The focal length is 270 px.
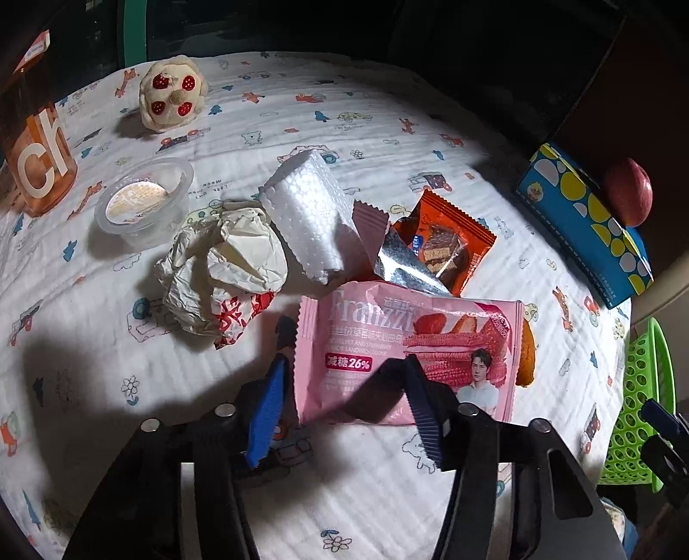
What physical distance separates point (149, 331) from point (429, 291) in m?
0.15

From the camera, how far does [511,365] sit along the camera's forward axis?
0.12 metres

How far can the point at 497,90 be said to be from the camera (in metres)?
0.40

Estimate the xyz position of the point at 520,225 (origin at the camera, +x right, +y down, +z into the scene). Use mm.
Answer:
(197, -75, 242)

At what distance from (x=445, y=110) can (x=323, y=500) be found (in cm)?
57.0

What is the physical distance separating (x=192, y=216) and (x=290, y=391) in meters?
0.13

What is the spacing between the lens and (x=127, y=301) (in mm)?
118

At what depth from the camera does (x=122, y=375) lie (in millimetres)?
100

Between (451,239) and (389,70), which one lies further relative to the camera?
(389,70)

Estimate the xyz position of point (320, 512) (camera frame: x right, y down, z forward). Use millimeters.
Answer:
(-11, 104, 94)

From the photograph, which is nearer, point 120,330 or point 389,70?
point 120,330

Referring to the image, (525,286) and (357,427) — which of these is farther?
(525,286)

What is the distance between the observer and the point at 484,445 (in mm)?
57

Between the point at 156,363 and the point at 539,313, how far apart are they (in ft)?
0.92

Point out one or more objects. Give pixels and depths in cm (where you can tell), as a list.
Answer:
- white foam block [310, 216]: 10.8 cm
- desk [388, 121]: 28.9 cm
- orange snack wrapper [448, 241]: 15.8 cm
- pink cookie packet [409, 345]: 12.2 cm
- clear plastic cup [142, 203]
- crumpled paper wrapper [220, 267]: 8.8 cm

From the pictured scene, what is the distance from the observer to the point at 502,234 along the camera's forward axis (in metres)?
0.22

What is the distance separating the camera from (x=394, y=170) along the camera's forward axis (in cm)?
22.8

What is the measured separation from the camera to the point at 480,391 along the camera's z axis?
12.1cm
